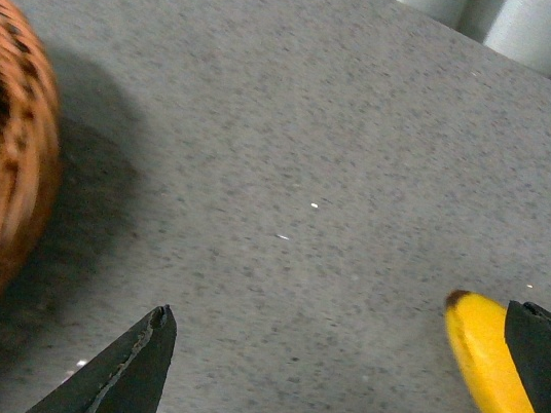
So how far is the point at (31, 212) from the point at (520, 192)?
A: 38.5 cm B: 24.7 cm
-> B: 24.7 cm
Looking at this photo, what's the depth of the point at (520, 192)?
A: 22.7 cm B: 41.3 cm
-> A: 22.7 cm
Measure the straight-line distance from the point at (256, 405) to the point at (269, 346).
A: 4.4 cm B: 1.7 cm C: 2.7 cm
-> C: 2.7 cm
